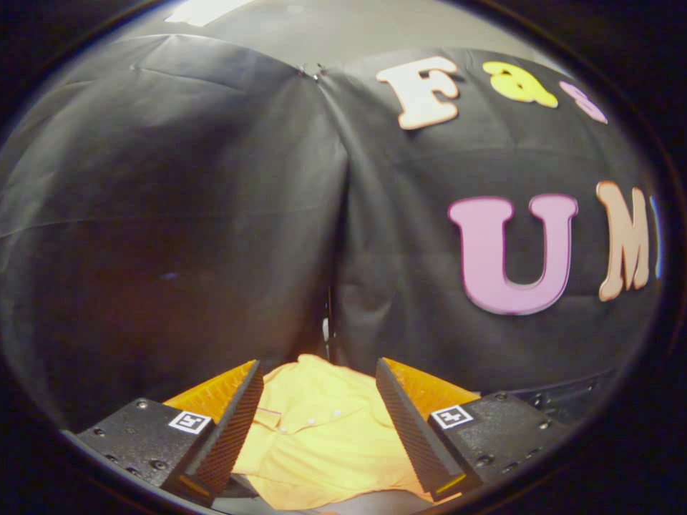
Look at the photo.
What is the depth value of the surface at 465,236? 48.8 centimeters
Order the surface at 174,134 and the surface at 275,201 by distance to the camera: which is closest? the surface at 174,134
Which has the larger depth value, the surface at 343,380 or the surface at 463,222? the surface at 463,222
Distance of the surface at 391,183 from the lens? 58.4 centimeters
